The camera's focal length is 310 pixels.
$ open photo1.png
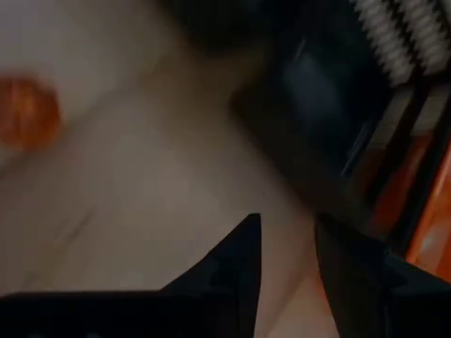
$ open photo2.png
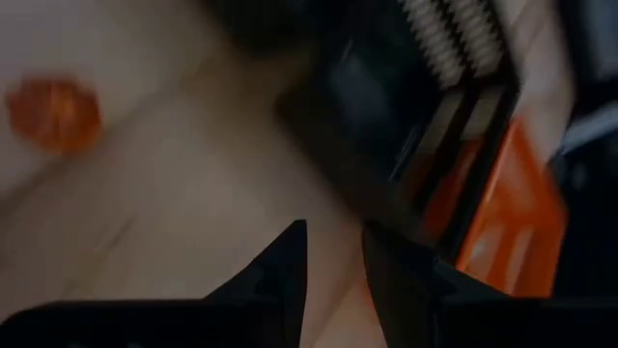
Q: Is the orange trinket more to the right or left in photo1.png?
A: left
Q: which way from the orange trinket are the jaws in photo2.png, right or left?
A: right
